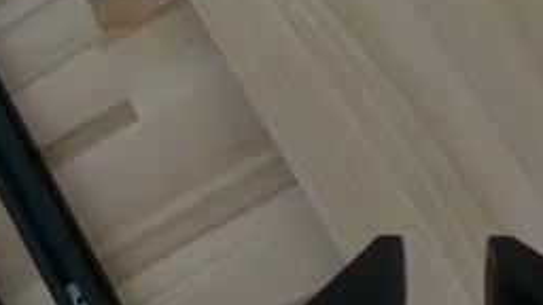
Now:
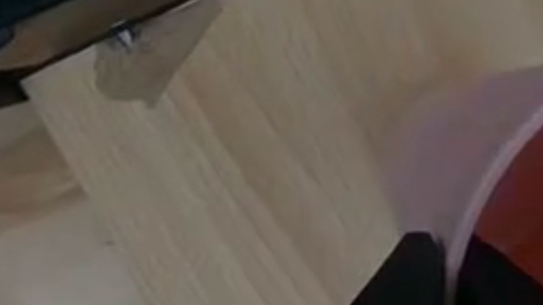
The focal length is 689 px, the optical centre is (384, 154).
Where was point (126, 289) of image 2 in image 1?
[201, 75]
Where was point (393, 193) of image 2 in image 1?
out of view
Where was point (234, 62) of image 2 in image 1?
out of view
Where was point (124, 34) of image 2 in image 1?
out of view
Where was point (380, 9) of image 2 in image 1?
out of view
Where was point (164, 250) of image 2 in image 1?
out of view
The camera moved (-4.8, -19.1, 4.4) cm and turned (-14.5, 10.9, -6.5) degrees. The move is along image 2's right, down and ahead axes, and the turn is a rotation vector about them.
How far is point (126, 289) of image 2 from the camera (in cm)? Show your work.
In image 1: (201, 75)
Lens distortion: small
Corrected for the turn = (201, 75) rotated by (14.5, -10.9, 6.5) degrees = (54, -157)
Shift in y = -157 - 289 = -446 px
Pixels from centre = -157 - 154 = -311 px
Depth = (focal length * move down - pixels from centre * move ahead) / shift = (689 * (-19.1) - (-311) * 4.4) / (-446) = (-13159.9 - (-1368.4)) / (-446) = -11791.5 / (-446) = 26.4 cm
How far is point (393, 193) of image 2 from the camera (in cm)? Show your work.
In image 1: out of view, so can't triangulate
Depth ≈ 22.5 cm
